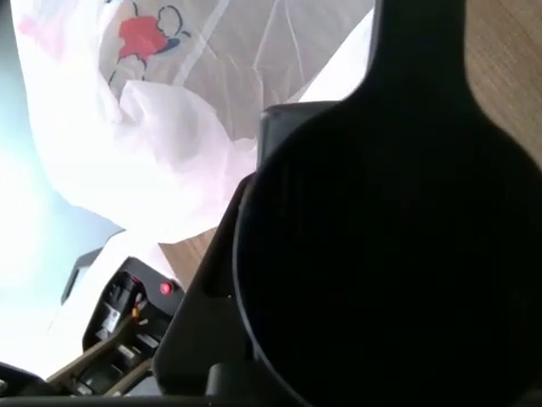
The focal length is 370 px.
[INFO] depth of point x=139, y=78: 11.5 inches
[INFO] closer one (point x=154, y=74, point x=16, y=74): point x=154, y=74
[INFO] point x=128, y=263 rearward offset from point x=57, y=31: 26.3 inches
[INFO] point x=212, y=80 z distance from camera: 10.7 inches
[INFO] camera depth of point x=78, y=384: 30.6 inches
[INFO] Distance (point x=16, y=74, point x=78, y=384): 38.6 inches
